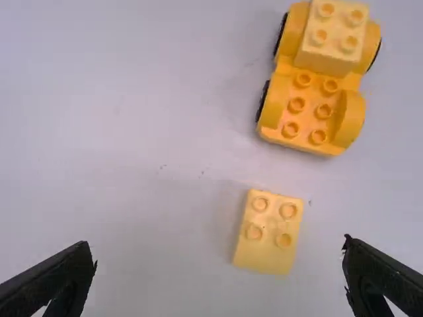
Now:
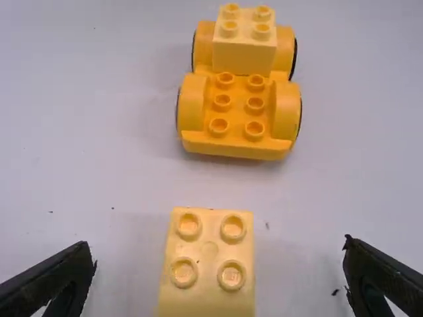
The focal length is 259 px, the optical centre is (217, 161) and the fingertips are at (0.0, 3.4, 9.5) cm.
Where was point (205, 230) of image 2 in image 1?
[271, 208]
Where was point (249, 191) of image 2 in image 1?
[302, 175]
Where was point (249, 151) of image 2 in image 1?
[310, 151]
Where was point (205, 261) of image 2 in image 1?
[268, 228]
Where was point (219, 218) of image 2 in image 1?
[281, 202]
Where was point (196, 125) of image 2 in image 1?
[274, 125]
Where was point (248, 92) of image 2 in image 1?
[321, 94]
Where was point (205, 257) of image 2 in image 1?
[268, 225]
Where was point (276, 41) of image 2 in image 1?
[360, 51]
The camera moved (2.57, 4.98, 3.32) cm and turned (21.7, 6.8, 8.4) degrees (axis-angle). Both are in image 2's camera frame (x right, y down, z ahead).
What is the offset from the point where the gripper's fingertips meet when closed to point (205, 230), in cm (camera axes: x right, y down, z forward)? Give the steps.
Match in image 1: (271, 208)
Lens distortion: small
Corrected for the turn = (271, 208) rotated by (-21.7, -6.8, -8.4) degrees = (260, 312)
Parallax in y = 312 - 230 = 82 px
Pixels from centre = 312 - 161 = 151 px
Depth = (focal length * move down - pixels from centre * move ahead) / parallax = (259 * 4.98 - 151 * 3.32) / 82 = (1289.82 - 501.32) / 82 = 788.5 / 82 = 9.6 cm
Right of the camera = (x - centre x) * depth / focal length = (205 - 217) * 9.6 / 259 = -0.4 cm
Down from the camera = (y - centre y) * depth / focal length = (230 - 161) * 9.6 / 259 = 2.6 cm
Offset = (right, down, depth) - fingertips = (-0.4, 2.6, 9.6) - (0.0, 3.4, 9.5) = (-0.4, -0.8, 0.1) cm
Between the fingers? yes
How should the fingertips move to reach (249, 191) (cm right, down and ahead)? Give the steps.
Match in image 1: (302, 175)
Lens distortion: small
Corrected for the turn = (302, 175) rotated by (-21.7, -6.8, -8.4) degrees = (283, 266)
Parallax in y = 266 - 191 = 75 px
Pixels from centre = 266 - 161 = 105 px
Depth = (focal length * move down - pixels from centre * move ahead) / parallax = (259 * 4.98 - 105 * 3.32) / 75 = (1289.82 - 348.6) / 75 = 941.22 / 75 = 12.5 cm
Right of the camera = (x - centre x) * depth / focal length = (249 - 217) * 12.5 / 259 = 1.5 cm
Down from the camera = (y - centre y) * depth / focal length = (191 - 161) * 12.5 / 259 = 1.4 cm
Offset = (right, down, depth) - fingertips = (1.5, 1.4, 12.5) - (0.0, 3.4, 9.5) = (1.5, -2.0, 3.0) cm
Between the fingers? no
